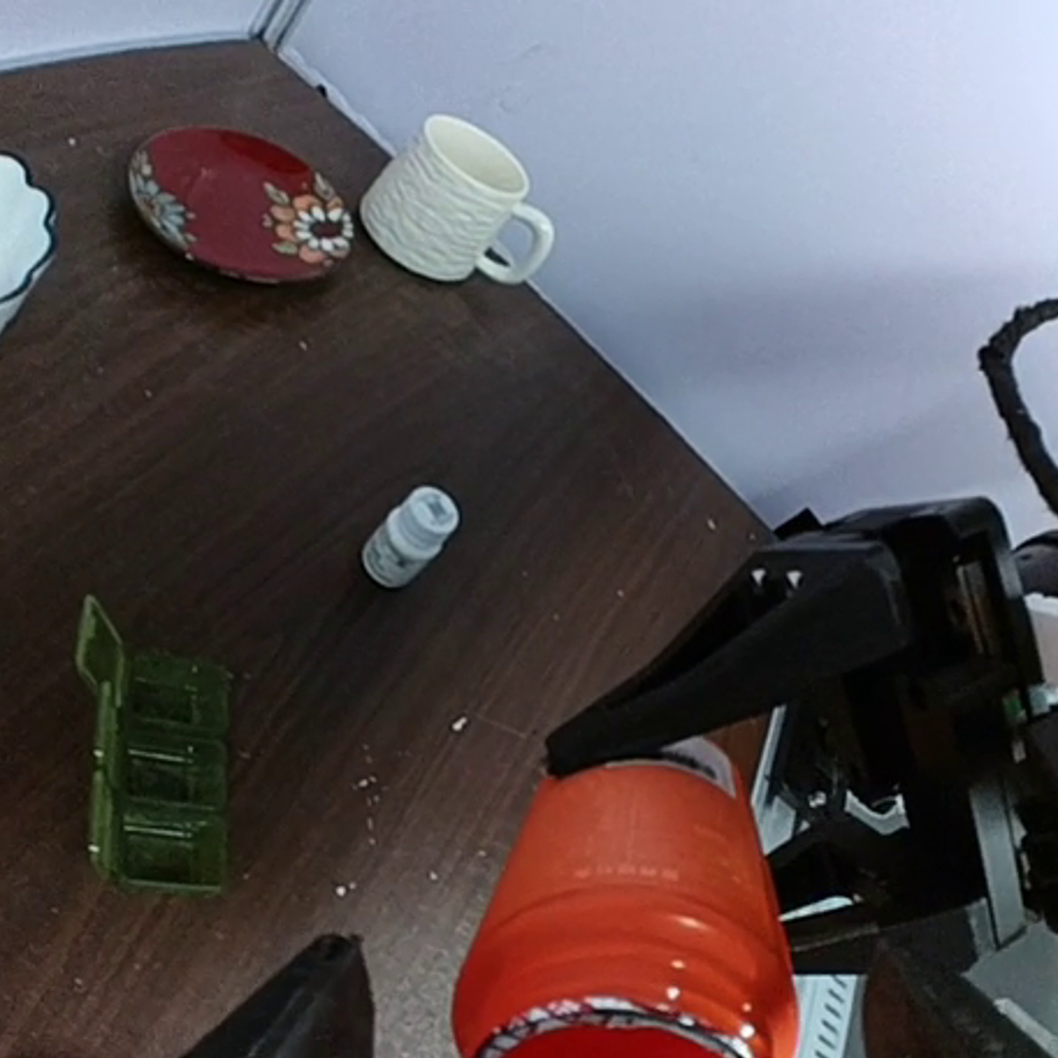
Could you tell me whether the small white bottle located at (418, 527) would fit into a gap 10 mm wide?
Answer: no
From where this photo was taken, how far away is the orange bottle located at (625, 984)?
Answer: I'd estimate 87 mm.
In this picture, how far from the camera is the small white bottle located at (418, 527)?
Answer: Depth: 344 mm.
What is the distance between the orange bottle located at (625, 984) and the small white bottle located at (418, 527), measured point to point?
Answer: About 282 mm apart.
